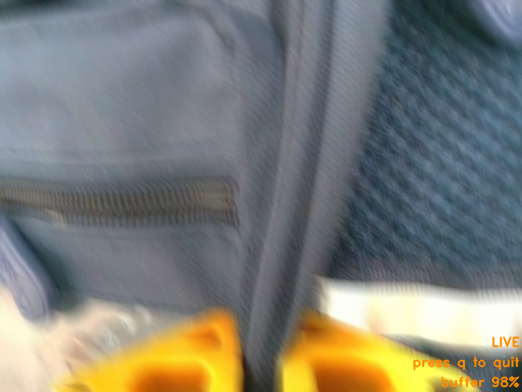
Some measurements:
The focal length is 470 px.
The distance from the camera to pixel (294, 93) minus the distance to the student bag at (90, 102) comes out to -3 cm.
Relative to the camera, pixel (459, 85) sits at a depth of 9 cm.
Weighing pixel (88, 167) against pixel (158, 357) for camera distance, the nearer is pixel (158, 357).
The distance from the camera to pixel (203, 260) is 10 cm.
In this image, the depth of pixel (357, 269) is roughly 10 cm.
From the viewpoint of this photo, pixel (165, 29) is 9 cm away.
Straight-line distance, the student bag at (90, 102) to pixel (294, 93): 6 cm.
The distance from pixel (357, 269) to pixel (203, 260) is 3 cm.
